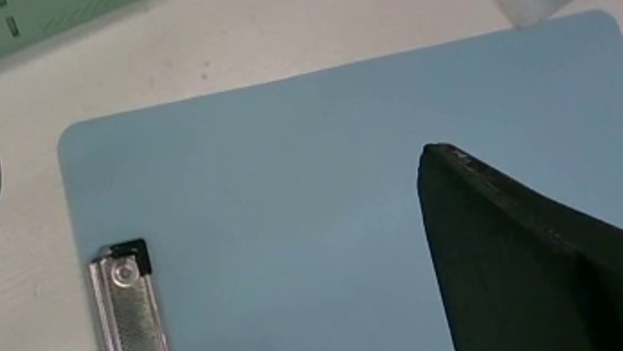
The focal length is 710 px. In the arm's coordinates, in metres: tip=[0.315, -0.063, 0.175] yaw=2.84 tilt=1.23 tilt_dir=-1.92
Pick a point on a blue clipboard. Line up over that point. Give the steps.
Blue clipboard: at (373, 236)
Going straight down, the gripper lands at: (167, 251)
Gap right in the image ≈ 0.098 m
Gap up in the image ≈ 0.008 m
Image right, in the arm's axes = (cos(yaw), sin(yaw)) = (cos(2.84), sin(2.84)) = (-0.955, 0.297)
Image up, in the arm's axes = (-sin(yaw), cos(yaw)) = (-0.297, -0.955)
Move = gap right × image right + gap up × image up = 0.098 × (-0.955, 0.297) + 0.008 × (-0.297, -0.955) = (-0.096, 0.021) m
Target = tip + move = (0.315, -0.063) + (-0.096, 0.021) = (0.219, -0.042) m
Distance to move = √((-0.096)² + 0.021²) = 0.098 m
Lined up already (within 0.02 m)? 0.098 ≥ 0.02, so no
